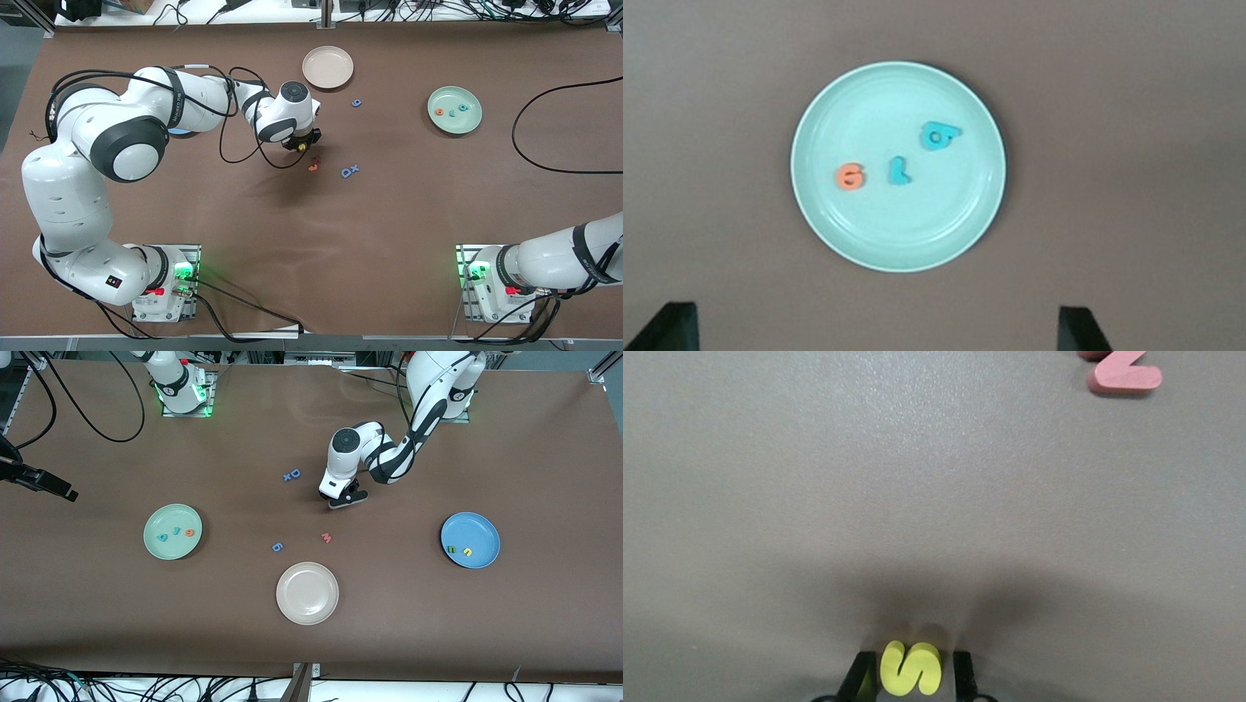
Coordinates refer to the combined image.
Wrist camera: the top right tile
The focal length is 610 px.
**Question:** how far do I still have to push forward to be even with the green plate at 890,112
Roughly is fine.
**Answer:** 418 mm.

